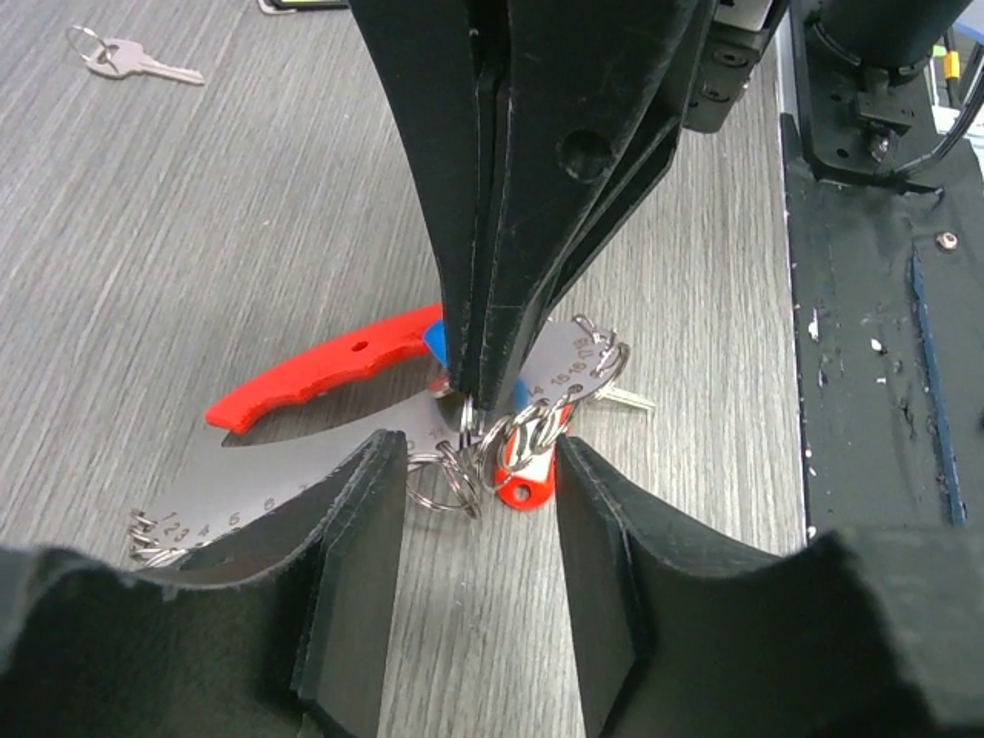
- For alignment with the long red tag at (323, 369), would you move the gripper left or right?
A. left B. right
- A.
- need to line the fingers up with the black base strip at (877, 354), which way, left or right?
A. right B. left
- A.
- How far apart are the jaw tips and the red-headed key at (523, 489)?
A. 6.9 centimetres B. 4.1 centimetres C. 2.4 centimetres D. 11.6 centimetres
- A.
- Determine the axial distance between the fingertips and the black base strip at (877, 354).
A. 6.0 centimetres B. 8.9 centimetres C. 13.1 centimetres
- B.
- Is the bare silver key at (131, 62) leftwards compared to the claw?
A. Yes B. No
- A.
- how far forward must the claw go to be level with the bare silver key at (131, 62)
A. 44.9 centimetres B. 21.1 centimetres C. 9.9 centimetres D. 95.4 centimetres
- B.
